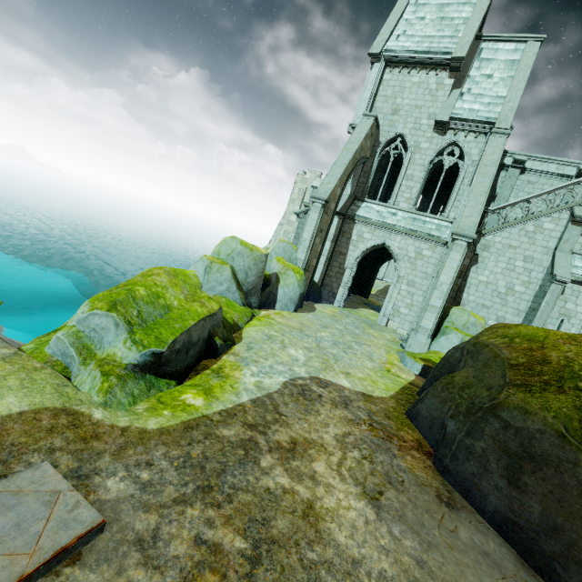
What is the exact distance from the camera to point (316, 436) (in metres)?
5.39

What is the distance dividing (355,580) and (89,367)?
4854mm

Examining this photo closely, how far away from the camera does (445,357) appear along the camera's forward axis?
8477 mm

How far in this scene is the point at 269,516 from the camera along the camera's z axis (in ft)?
11.8

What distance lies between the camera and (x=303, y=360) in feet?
28.4

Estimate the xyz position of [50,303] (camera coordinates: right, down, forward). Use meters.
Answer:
(-22.06, 1.13, 26.69)

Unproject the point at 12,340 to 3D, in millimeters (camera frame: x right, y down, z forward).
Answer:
(-8905, 1583, 9297)

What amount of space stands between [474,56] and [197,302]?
22.3 metres

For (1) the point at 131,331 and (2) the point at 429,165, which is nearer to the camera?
(1) the point at 131,331

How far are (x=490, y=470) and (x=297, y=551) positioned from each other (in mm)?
3720

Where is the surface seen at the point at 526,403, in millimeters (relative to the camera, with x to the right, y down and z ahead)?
(4245, 2020, 5234)

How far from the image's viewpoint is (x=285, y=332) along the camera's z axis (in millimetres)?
10664

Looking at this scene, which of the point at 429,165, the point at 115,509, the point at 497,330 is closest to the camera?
the point at 115,509

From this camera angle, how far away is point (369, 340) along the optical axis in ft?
43.8

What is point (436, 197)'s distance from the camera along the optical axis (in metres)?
26.7

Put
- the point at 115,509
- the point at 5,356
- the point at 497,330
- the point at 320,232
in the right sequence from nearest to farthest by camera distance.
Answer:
the point at 115,509
the point at 5,356
the point at 497,330
the point at 320,232

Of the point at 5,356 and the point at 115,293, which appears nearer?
the point at 5,356

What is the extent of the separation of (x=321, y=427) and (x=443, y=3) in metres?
25.8

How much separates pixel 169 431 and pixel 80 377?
1.87 meters

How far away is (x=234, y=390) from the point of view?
6.02 m

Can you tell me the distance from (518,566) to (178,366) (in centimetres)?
641

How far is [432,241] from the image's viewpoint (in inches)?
663
